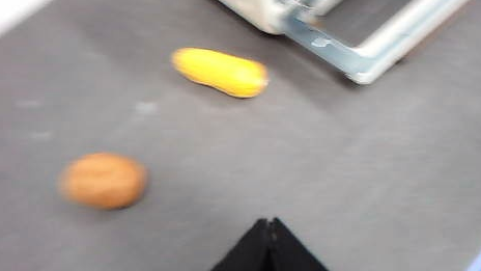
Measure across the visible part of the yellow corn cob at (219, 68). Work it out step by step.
True size ≈ 4.5 cm
Endpoints: (215, 87), (224, 53)
Size in pixels = √((224 − 215)² + (87 − 53)²) = 35 px
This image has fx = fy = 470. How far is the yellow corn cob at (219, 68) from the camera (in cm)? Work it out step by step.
Distance = focal length × true size / size in pixels = 470 × 4.5 / 35 = 60.4 cm
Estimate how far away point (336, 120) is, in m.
0.563
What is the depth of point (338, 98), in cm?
58.1
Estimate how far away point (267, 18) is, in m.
0.609
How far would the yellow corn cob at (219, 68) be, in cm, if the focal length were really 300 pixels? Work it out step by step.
Distance = focal length × true size / size in pixels = 300 × 4.5 / 35 = 38.6 cm
